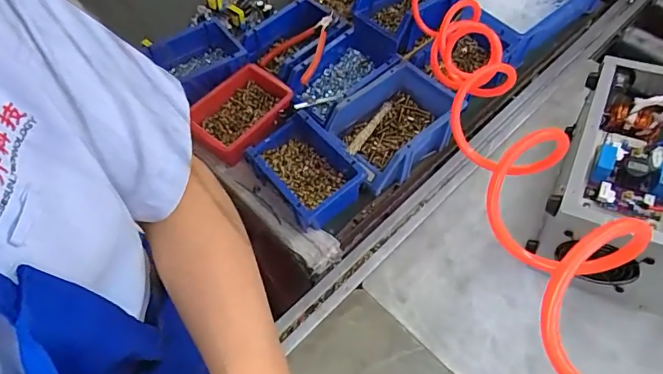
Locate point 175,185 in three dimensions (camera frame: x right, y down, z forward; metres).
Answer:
(-0.110, -0.001, 0.327)

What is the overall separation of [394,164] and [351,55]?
0.781 ft

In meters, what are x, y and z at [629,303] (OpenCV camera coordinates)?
(0.378, 0.147, 0.585)

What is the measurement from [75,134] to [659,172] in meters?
0.582

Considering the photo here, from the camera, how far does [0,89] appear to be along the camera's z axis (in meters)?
0.214

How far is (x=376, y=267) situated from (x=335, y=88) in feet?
0.938

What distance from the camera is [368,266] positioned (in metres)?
0.634

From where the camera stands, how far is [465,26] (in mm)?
542

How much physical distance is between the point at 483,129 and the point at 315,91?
284 millimetres

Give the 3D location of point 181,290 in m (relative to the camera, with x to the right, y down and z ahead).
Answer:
(-0.107, 0.074, 0.329)

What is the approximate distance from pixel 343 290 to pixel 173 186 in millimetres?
343

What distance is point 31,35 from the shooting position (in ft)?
0.723

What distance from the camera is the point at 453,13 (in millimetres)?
554

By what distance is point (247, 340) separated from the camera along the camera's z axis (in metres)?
0.308

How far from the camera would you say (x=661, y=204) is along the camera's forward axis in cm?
52.4

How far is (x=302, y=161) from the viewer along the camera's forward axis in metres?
0.655

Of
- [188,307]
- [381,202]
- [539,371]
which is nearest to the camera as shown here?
[188,307]

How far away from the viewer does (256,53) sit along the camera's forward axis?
769 mm

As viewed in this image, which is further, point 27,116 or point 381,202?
point 381,202

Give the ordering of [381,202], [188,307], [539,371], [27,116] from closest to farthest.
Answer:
[27,116], [188,307], [539,371], [381,202]

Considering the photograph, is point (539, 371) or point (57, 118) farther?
point (539, 371)

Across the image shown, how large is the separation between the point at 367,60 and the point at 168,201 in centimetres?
49.4

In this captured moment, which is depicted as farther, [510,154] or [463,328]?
[463,328]
